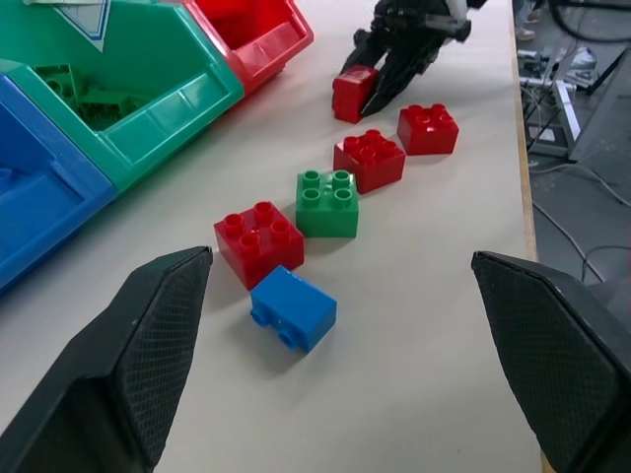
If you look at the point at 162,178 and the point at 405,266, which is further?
the point at 162,178

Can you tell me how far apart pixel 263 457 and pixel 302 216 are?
11.0 cm

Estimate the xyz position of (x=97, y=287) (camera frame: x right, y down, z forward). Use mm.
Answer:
(-104, 23, 184)

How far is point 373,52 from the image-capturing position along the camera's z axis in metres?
0.31

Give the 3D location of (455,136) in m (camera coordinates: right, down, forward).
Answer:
(0.092, -0.066, 0.253)

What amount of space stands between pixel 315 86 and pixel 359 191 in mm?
148

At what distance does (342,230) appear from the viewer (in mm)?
204

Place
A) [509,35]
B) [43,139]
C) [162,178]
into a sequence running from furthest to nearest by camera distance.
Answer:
[509,35], [162,178], [43,139]

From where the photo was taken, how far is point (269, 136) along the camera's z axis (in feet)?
0.92

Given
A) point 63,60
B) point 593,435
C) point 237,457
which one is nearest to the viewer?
point 593,435

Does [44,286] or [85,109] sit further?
[85,109]

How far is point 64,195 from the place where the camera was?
0.17 metres

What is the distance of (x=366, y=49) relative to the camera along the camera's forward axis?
12.27 inches

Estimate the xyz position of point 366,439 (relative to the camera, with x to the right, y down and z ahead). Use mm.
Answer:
(17, 69, 132)

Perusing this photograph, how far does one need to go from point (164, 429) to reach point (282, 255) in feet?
0.38

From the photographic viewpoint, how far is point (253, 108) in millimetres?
308

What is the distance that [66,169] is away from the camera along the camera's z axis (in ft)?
0.57

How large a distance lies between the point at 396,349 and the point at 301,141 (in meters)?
0.17

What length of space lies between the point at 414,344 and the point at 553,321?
0.305 ft

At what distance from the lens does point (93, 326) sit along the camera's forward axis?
0.210ft

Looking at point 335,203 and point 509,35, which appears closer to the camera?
point 335,203

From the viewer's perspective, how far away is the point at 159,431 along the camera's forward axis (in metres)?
0.07

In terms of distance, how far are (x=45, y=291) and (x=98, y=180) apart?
5.8cm
